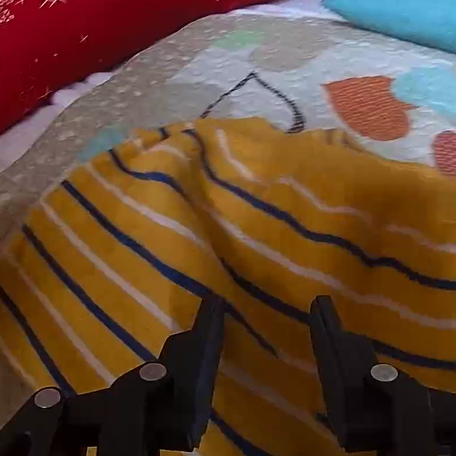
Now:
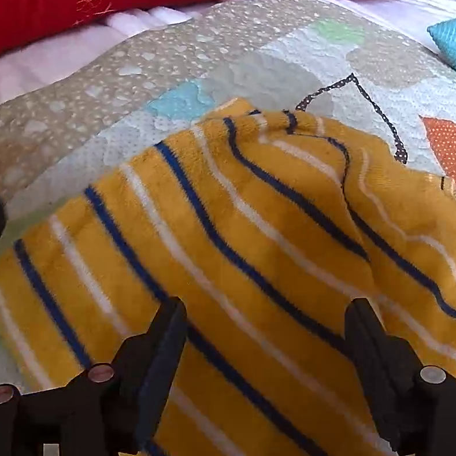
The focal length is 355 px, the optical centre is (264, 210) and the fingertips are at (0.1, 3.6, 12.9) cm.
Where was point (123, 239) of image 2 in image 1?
[48, 253]
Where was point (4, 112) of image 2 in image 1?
out of view
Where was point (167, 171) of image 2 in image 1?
[69, 197]
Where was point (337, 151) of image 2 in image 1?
[193, 141]
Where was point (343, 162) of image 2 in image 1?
[199, 147]
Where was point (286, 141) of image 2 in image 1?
[159, 147]
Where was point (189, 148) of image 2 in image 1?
[82, 177]
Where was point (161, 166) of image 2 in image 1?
[65, 195]
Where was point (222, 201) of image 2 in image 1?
[111, 204]
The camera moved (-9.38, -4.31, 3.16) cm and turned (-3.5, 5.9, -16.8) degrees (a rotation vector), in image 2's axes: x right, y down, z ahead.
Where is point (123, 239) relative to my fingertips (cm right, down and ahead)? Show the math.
In image 1: (48, 253)
Lens distortion: too large to triangulate
Depth by eye ≈ 14.4 cm
Right of the camera ≈ -6.1 cm
Down from the camera ≈ 1.2 cm
From the fingertips = (right, down, depth) - fingertips = (-6.1, 1.2, 14.4) - (0.1, 3.6, 12.9) = (-6.2, -2.4, 1.5) cm
Between the fingers? no
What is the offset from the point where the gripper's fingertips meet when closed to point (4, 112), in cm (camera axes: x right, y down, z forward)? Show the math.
In image 1: out of view, so can't triangulate
Depth by eye ≈ 21.3 cm
Right of the camera ≈ -20.1 cm
Down from the camera ≈ -7.6 cm
From the fingertips = (right, down, depth) - fingertips = (-20.1, -7.6, 21.3) - (0.1, 3.6, 12.9) = (-20.2, -11.2, 8.4) cm
Between the fingers? no
